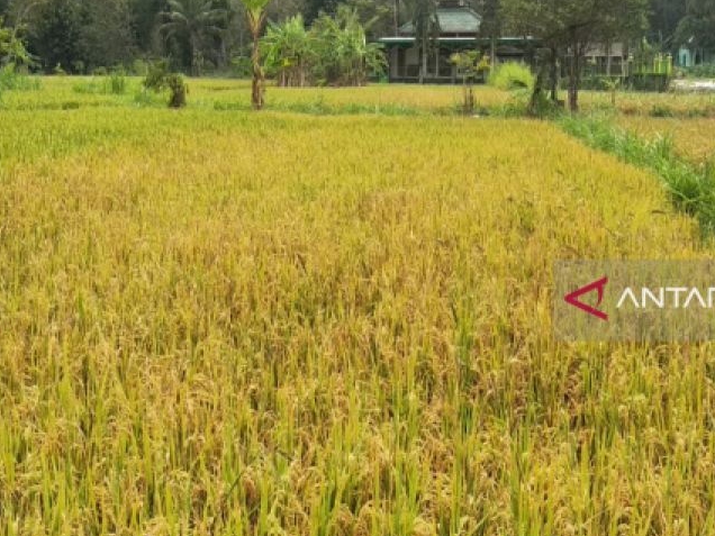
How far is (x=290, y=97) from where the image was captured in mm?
22165

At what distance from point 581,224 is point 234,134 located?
7.19 meters

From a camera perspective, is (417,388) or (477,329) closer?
(417,388)

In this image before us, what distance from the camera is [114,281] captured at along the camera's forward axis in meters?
3.40

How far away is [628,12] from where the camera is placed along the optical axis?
16627 mm

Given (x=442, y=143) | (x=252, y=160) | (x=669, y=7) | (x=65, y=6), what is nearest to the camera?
(x=252, y=160)

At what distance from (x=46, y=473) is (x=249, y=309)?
1466 mm

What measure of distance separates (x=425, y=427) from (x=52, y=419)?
906 mm

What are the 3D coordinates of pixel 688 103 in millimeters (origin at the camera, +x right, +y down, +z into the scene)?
(7849, -3881, 20511)

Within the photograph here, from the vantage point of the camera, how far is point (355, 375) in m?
2.44

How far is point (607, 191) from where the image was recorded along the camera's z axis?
6.04 metres

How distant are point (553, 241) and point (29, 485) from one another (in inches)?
122

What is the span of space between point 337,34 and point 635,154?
73.5 ft

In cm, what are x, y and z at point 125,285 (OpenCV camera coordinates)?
(-96, 8, 353)

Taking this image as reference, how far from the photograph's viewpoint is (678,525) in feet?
5.15

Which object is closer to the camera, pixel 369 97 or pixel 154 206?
pixel 154 206

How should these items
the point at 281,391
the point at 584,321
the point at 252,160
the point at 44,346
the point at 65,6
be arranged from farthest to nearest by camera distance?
the point at 65,6
the point at 252,160
the point at 584,321
the point at 44,346
the point at 281,391

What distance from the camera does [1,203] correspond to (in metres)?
5.38

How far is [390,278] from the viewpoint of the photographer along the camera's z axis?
11.5 feet

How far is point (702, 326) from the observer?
3.02 metres

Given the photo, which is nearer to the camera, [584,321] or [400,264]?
[584,321]

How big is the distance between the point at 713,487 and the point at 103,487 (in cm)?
126

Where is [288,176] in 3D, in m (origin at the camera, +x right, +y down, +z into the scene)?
(-0.55, -0.72, 6.78)
